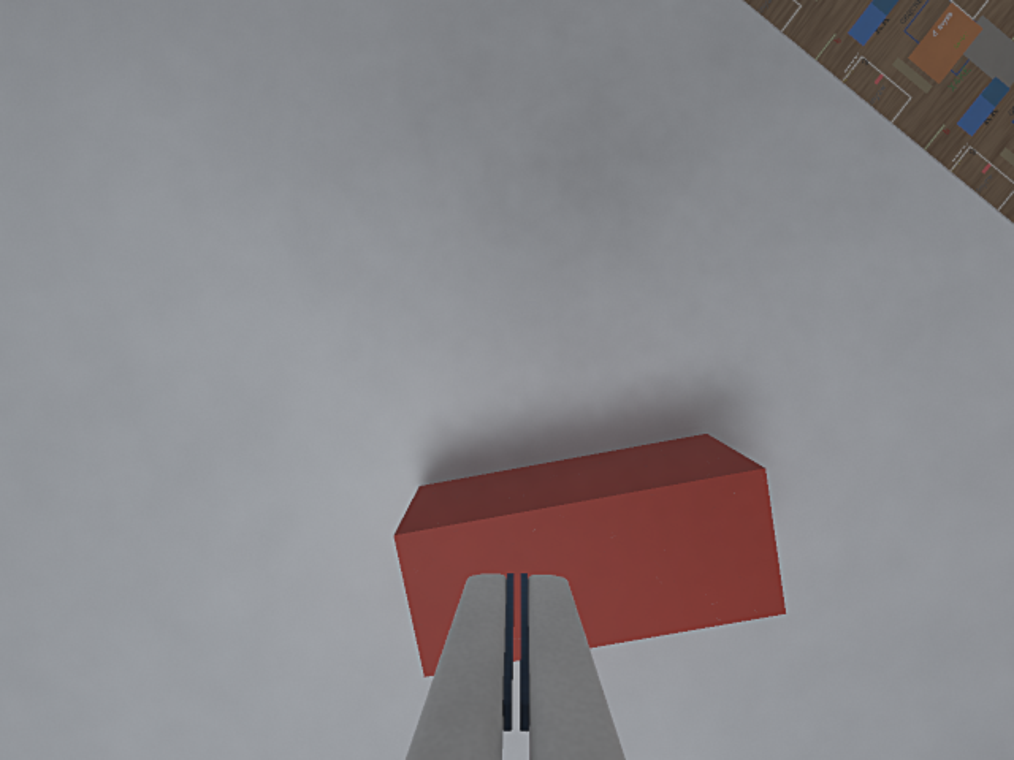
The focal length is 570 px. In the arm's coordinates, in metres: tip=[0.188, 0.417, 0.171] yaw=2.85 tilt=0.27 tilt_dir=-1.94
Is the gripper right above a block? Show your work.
Block: pixel (606, 535)
Going straight down, the gripper lands at: (511, 422)
Gap right in the picture: about 0.033 m
Gap up in the picture: about -0.029 m
Picture right, in the arm's axes = (cos(yaw), sin(yaw)) = (cos(2.85), sin(2.85)) = (-0.958, 0.287)
Picture up, in the arm's axes = (-sin(yaw), cos(yaw)) = (-0.287, -0.958)
Move = gap right * picture right + gap up * picture up = 0.033 * (-0.958, 0.287) + (-0.029) * (-0.287, -0.958) = (-0.023, 0.037) m
Goal = tip + move = (0.188, 0.417) + (-0.023, 0.037) = (0.165, 0.454) m
Distance to move = sqrt((-0.023)^2 + 0.037^2) = 0.044 m
Lined up (within 0.02 m)? 0.044 >= 0.02, so no
